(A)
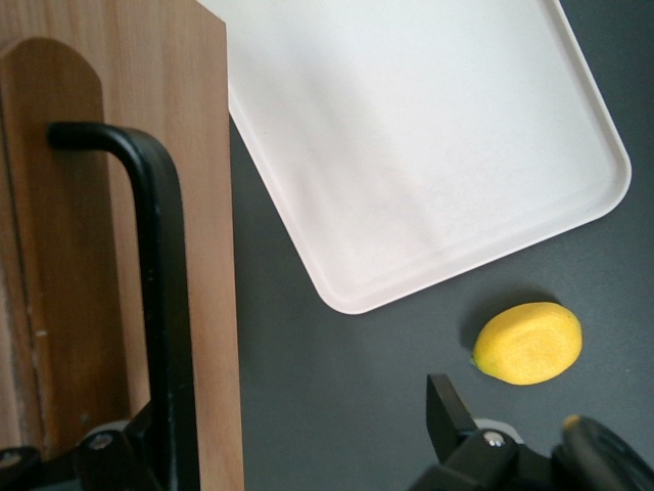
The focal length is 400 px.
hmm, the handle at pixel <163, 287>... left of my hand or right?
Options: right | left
left
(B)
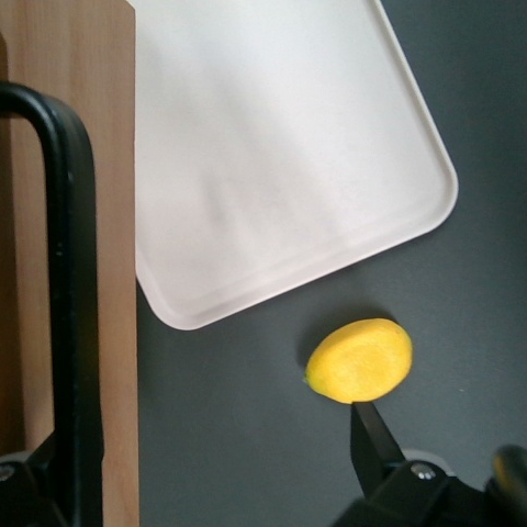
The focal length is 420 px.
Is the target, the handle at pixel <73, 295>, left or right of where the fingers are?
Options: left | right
left
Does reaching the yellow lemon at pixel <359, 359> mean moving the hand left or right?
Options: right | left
right
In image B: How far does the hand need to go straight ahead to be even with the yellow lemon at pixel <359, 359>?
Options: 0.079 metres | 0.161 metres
0.161 metres
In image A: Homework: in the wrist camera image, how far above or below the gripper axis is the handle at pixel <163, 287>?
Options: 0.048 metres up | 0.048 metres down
0.048 metres up
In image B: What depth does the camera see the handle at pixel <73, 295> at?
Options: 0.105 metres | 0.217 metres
0.105 metres
